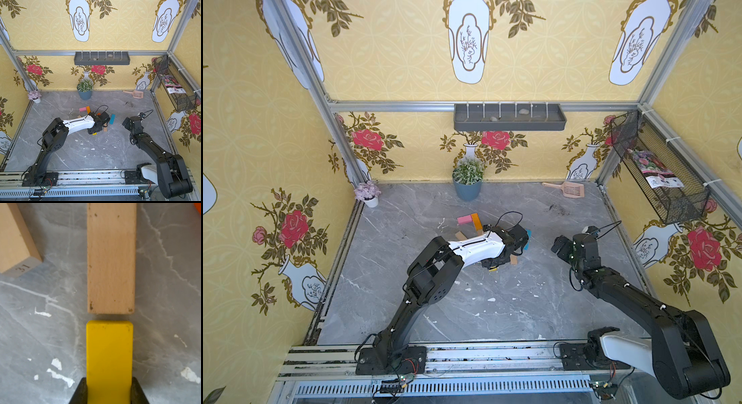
In the plane at right angles to the fingers, the tool must move to align with the tan block @ (111,262) by 3 mm right and 79 mm up.
The distance separating the yellow block @ (109,352) from the fingertips is 31 mm.
Looking down the gripper's axis, the fingertips are behind the tan block @ (111,262) by 20 mm.
